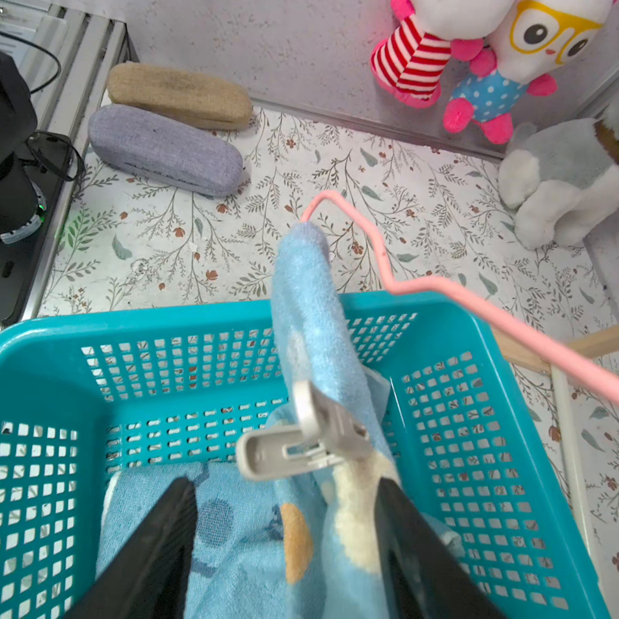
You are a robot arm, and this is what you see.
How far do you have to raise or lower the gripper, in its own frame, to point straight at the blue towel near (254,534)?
Down: 14.3 centimeters
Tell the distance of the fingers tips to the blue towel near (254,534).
16.4 centimeters
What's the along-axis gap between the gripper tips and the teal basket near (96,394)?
14.1 centimeters
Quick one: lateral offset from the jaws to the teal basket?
Left: 14.3 centimeters
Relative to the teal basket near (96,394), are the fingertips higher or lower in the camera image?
Lower
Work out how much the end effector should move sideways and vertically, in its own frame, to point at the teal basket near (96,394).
Left: 14.3 centimeters, down: 8.6 centimeters
